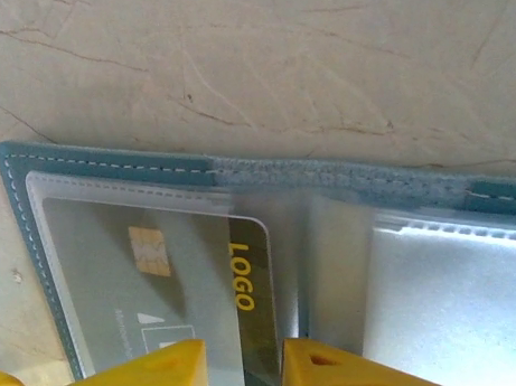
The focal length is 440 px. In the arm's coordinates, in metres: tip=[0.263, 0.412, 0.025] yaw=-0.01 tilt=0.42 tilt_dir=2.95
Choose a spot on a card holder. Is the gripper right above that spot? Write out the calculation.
Card holder: pixel (458, 280)
Where the gripper would land: (255, 341)
Gap right in the image ≈ 0.038 m
Gap up in the image ≈ 0.025 m
Image right, in the arm's axes = (cos(yaw), sin(yaw)) = (cos(-0.01), sin(-0.01)) = (1.000, -0.010)
Image up, in the arm's axes = (-sin(yaw), cos(yaw)) = (0.010, 1.000)
Move = gap right × image right + gap up × image up = 0.038 × (1.000, -0.010) + 0.025 × (0.010, 1.000) = (0.038, 0.025) m
Target = tip + move = (0.263, 0.412) + (0.038, 0.025) = (0.301, 0.437) m
Length of the move = √(0.038² + 0.025²) = 0.045 m
Lined up (within 0.02 m)? 0.045 ≥ 0.02, so no
